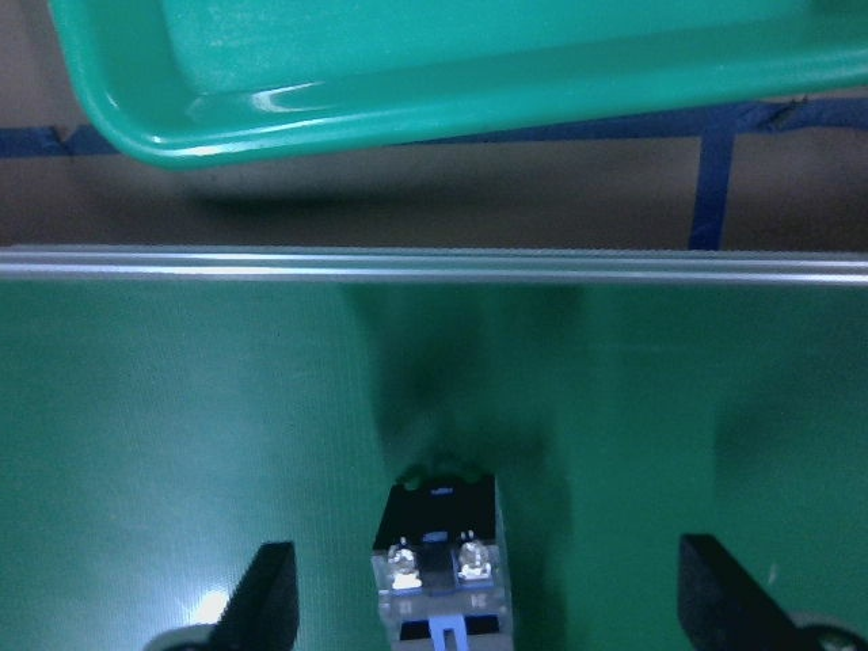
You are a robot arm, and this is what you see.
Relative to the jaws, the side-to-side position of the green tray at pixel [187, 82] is 9.1 centimetres to the left.
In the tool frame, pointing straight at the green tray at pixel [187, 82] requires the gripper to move up.
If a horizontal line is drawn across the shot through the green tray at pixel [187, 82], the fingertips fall below it.
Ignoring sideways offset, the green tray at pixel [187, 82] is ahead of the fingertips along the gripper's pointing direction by 5.5 centimetres.
